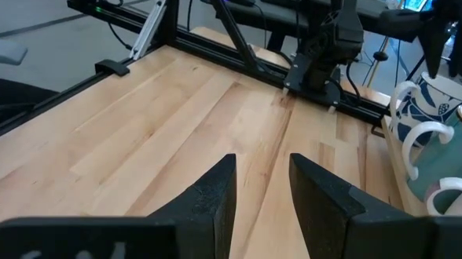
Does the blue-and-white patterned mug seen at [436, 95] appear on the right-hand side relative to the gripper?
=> Yep.
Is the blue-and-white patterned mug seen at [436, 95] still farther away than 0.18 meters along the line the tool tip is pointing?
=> Yep.
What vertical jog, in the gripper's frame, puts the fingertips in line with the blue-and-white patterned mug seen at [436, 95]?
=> Down by 0.042 meters.
